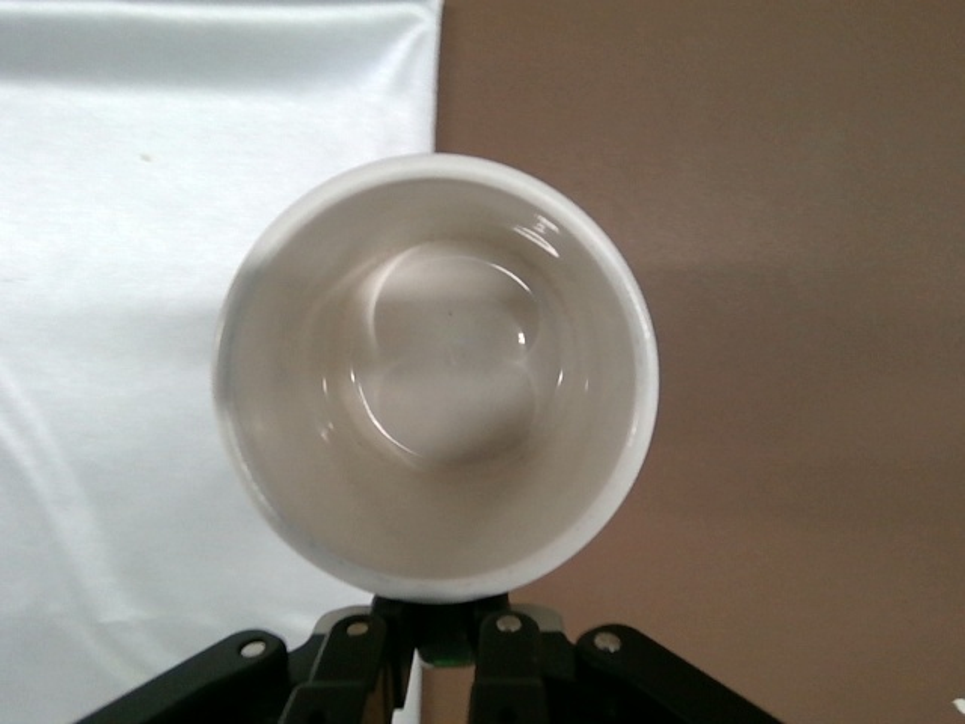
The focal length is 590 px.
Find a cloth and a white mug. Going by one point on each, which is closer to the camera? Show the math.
Cloth: at (166, 127), depth ≈ 28.7 cm
White mug: at (438, 361), depth ≈ 20.0 cm
Comparison: 20.0 < 28.7
Closer to the camera: white mug
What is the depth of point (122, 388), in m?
0.31
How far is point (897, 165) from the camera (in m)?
0.28
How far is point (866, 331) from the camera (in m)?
0.29
